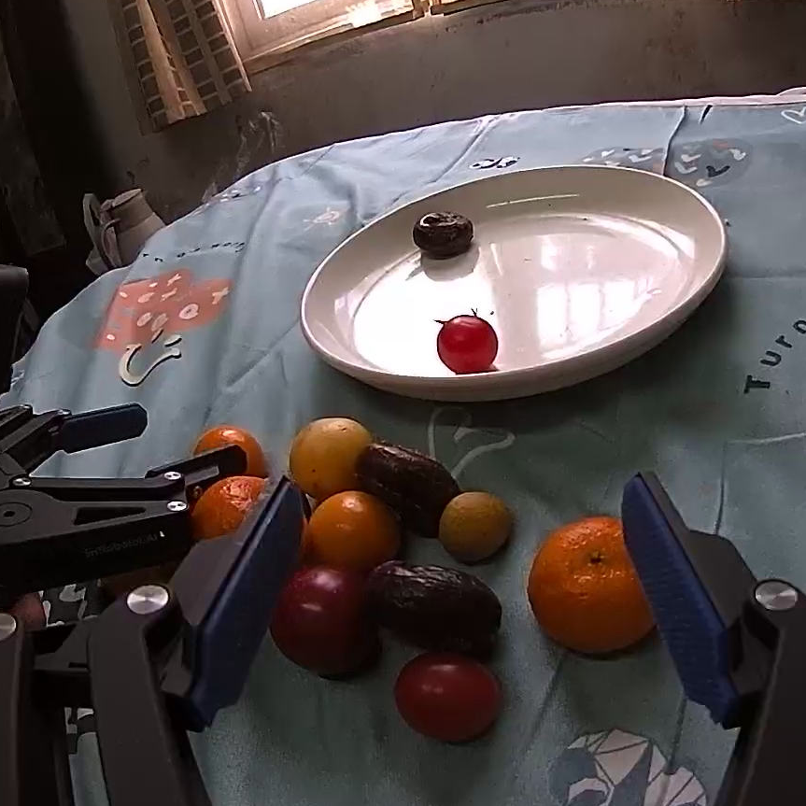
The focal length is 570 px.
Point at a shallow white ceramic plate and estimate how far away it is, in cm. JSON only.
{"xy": [660, 213], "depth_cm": 35.7}
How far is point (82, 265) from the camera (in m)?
1.412
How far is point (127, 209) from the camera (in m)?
1.010
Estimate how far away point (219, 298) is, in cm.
44.5
